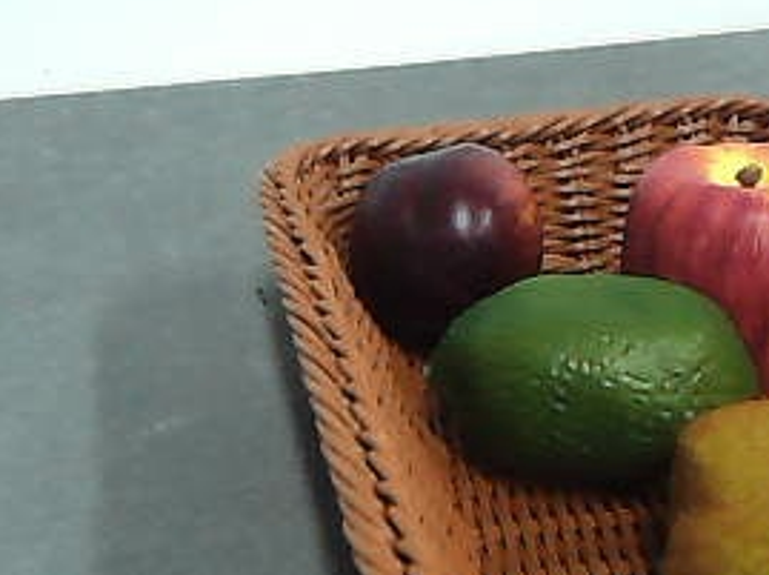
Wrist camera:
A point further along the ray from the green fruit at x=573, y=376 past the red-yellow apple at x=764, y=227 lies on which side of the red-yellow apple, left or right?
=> right
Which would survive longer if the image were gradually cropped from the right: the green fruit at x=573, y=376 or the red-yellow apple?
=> the green fruit
